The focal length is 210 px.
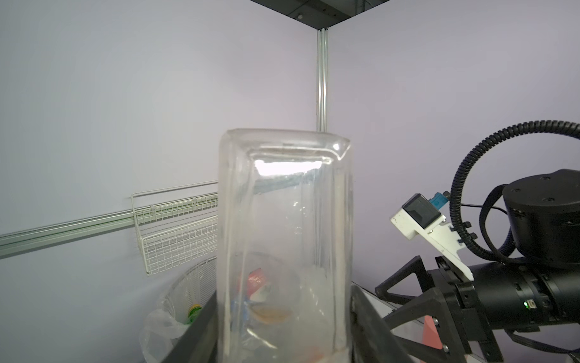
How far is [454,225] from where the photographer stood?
234 millimetres

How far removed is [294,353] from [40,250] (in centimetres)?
64.1

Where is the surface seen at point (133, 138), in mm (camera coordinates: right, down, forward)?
(-375, -97, 510)

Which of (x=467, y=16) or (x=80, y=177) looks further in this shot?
(x=467, y=16)

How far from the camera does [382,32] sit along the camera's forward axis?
69.1 centimetres

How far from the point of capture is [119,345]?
0.562 m

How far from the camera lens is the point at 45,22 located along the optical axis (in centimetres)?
39.5

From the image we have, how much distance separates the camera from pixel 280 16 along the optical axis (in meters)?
0.712

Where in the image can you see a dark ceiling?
[319, 10]

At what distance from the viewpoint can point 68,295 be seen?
48.1 cm

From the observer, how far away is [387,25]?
675 millimetres

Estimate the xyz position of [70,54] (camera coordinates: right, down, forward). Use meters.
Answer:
(-0.442, -0.239, 0.421)

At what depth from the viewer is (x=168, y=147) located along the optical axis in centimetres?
56.1

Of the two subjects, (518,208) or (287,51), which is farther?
(287,51)

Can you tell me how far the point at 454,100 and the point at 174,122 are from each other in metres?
0.758

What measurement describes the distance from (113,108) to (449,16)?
0.863 meters

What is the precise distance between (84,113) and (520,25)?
3.179 ft

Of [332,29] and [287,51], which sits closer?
[287,51]
